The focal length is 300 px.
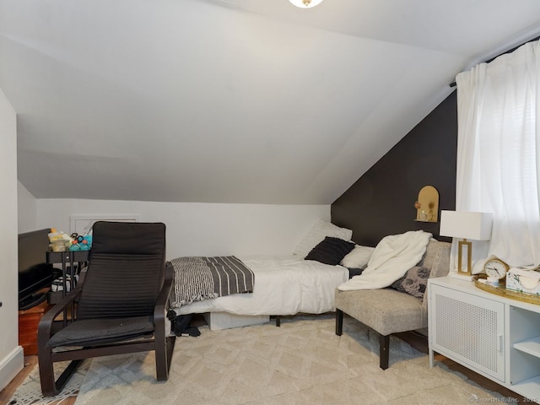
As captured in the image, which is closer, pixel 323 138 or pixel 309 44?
pixel 309 44

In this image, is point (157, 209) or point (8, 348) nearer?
point (8, 348)

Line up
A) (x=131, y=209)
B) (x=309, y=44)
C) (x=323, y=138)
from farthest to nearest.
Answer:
(x=131, y=209) > (x=323, y=138) > (x=309, y=44)

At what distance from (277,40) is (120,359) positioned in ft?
9.20

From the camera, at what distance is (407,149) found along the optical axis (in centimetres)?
339

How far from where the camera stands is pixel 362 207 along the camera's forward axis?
13.5 feet

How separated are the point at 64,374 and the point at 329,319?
2.44 m

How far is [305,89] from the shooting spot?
106 inches

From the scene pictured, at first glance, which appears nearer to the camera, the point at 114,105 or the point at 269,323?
the point at 114,105

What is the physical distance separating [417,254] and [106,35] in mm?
3068

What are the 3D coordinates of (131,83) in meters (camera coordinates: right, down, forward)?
(-1.11, -0.95, 2.42)

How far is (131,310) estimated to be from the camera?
2.52 meters

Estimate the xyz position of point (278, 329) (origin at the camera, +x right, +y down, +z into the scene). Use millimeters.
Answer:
(81, 1287, 3051)

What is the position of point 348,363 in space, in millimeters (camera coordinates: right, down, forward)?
(620, 1277, 2393)

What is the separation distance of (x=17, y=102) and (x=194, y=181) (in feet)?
5.87

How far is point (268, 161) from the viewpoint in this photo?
3.55 meters

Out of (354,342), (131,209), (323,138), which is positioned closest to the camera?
(354,342)

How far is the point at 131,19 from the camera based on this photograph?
197 centimetres

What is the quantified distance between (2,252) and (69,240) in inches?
23.8

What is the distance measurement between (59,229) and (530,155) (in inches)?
186

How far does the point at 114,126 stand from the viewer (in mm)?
2783

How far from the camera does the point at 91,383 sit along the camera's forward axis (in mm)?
2111

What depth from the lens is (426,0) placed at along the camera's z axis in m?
1.83
